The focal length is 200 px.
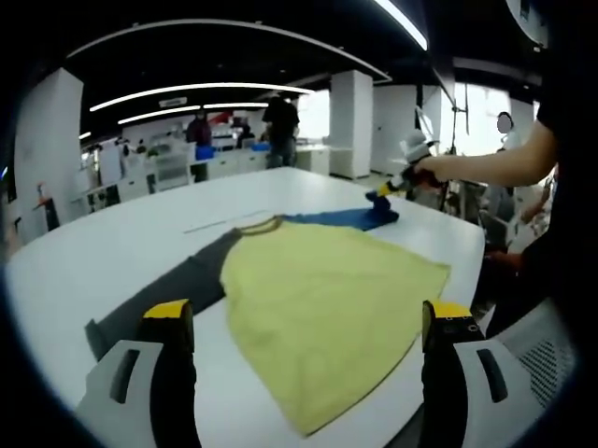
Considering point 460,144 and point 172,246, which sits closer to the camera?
point 172,246

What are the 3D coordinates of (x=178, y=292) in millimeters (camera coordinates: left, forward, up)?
(210, 259, -119)

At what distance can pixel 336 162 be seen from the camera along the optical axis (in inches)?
172.36

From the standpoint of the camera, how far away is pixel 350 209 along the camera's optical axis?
0.603 metres

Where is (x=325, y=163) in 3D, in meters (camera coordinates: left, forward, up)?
(-0.314, 3.334, 0.965)

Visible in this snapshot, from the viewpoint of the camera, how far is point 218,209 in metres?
0.593

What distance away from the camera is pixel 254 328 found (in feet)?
0.722

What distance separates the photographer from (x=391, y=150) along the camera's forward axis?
4.590 m

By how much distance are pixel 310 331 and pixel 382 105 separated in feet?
18.363

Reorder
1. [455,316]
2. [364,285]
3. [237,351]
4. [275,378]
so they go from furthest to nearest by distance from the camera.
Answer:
[364,285], [237,351], [275,378], [455,316]

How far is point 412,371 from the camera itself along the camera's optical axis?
0.503 feet

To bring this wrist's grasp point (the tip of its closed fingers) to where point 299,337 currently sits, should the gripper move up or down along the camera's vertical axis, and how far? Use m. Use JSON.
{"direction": "down", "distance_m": 0.093}

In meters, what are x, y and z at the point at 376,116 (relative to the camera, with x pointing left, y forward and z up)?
(-1.850, 4.612, 2.791)

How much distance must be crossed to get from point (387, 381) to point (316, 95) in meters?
6.070

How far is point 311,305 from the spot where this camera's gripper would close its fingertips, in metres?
0.154

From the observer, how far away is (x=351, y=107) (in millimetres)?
3887

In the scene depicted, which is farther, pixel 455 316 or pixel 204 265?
pixel 204 265

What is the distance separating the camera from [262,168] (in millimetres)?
2580

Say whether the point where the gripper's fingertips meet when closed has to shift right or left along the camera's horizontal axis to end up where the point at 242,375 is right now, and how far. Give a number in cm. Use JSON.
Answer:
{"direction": "left", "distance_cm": 6.8}

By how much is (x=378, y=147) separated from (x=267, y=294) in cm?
535.6

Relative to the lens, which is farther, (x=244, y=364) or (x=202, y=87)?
(x=202, y=87)

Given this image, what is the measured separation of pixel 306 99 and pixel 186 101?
150.98 inches

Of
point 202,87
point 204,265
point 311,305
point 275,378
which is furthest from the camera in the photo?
point 202,87

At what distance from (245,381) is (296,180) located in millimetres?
870

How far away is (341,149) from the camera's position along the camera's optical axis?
149.75 inches

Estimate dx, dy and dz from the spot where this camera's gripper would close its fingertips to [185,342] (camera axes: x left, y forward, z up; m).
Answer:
(0.053, -0.059, -0.006)

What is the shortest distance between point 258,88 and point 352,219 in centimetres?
612.1
